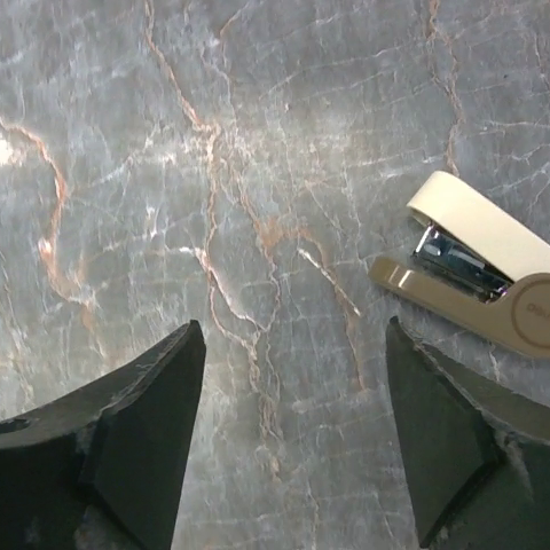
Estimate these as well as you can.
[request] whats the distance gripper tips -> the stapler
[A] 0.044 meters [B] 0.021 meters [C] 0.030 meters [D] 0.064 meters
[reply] D
